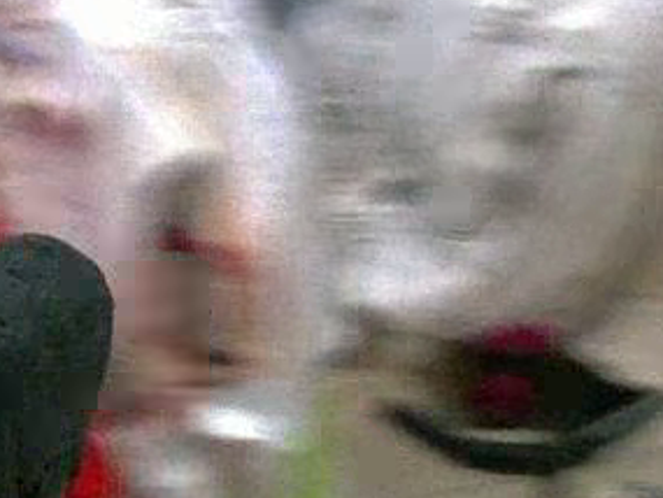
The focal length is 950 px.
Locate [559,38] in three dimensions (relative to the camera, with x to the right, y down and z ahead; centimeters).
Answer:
(12.1, -11.2, 49.3)

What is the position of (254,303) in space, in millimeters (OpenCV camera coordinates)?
(-40, 28, 492)

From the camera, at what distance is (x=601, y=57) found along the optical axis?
49.6cm

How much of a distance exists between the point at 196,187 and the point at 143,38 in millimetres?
82

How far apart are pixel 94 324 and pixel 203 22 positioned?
0.394 metres

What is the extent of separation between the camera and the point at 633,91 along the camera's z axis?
19.96 inches

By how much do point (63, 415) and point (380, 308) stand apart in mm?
493

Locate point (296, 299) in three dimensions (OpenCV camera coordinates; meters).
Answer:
(-0.019, 0.027, 0.527)

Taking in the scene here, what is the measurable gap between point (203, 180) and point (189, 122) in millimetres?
29

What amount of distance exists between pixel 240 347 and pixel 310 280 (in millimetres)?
64

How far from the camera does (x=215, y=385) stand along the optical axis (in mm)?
510

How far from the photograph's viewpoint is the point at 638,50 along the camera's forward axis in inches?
19.51

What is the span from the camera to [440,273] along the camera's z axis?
54.6cm

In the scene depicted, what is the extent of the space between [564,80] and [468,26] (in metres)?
0.061

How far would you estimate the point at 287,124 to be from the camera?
48.5cm

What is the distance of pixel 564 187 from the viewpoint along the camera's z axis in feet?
1.735

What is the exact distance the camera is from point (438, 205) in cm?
52.6

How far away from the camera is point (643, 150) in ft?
1.748
